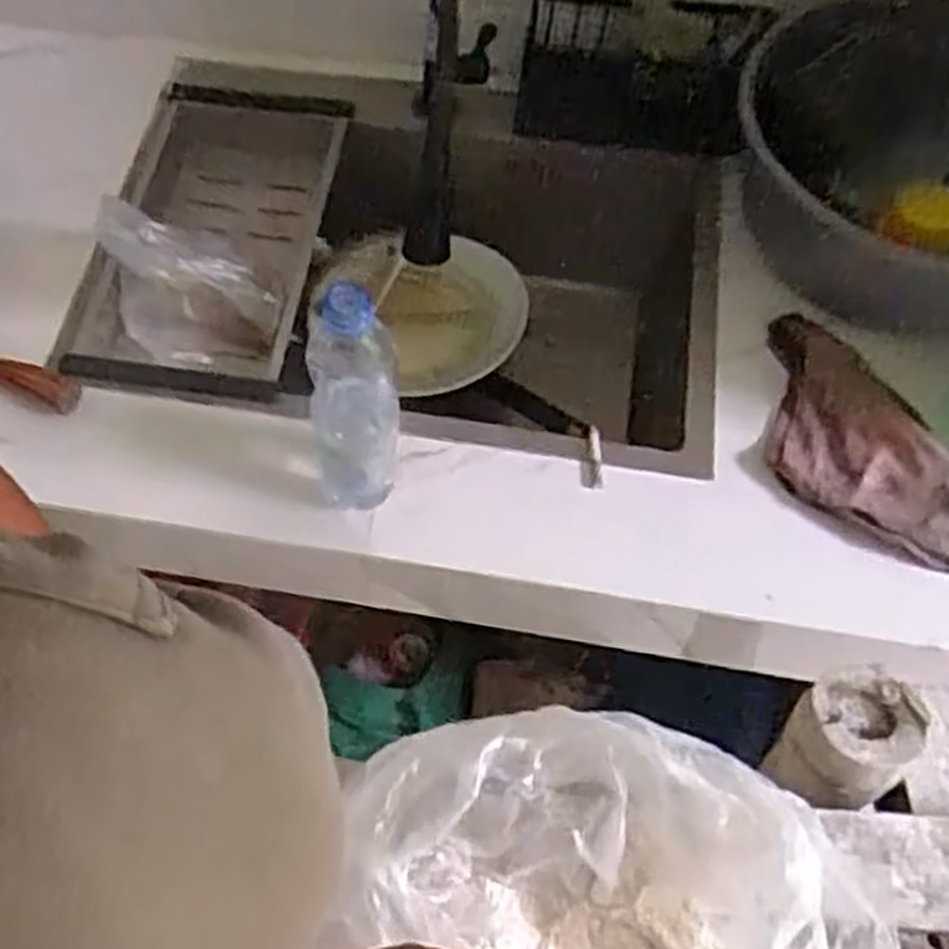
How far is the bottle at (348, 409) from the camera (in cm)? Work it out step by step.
Edge pixels: (342, 278), (362, 512)
Real size ≈ 17.8 cm
Size in the image = √((362 - 342)² + (512 - 278)²) = 235 px
Focal length ≈ 990 px
Distance from the camera = focal length · real size / size in the image = 990 · 17.8 / 235 = 75.0 cm
